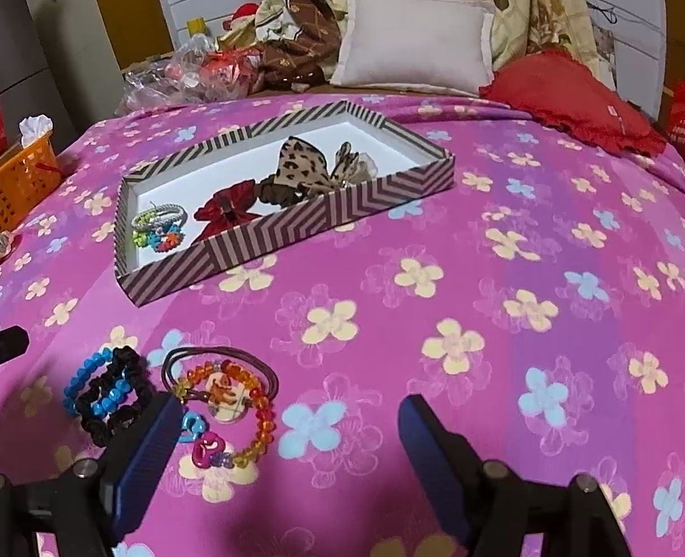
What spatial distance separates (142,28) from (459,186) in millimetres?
1408

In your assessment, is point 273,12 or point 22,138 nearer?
point 22,138

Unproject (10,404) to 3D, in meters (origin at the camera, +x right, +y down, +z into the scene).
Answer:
(-0.284, 0.105, 0.179)

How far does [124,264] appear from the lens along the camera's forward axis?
260 millimetres

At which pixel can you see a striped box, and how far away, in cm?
[292,230], 28.0 cm

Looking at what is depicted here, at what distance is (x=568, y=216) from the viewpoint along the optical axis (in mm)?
307

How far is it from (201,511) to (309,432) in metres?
0.076

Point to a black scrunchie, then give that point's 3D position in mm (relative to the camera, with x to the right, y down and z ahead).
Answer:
(116, 401), at (-148, 81, 183)

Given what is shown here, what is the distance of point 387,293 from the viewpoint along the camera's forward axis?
0.246 meters

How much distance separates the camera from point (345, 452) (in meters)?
0.168

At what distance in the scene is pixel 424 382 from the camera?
0.639ft

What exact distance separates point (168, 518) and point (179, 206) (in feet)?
1.000

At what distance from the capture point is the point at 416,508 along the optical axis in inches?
5.63

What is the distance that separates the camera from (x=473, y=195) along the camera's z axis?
0.334 metres

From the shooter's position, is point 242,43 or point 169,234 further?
point 242,43

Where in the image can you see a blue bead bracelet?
(84,376)

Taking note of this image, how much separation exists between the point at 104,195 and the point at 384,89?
0.670m

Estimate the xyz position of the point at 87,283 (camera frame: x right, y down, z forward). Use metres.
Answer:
(-0.256, 0.000, 0.282)

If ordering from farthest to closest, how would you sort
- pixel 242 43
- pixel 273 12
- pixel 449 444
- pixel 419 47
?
pixel 242 43
pixel 273 12
pixel 419 47
pixel 449 444

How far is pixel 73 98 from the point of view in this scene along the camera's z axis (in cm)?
121.3
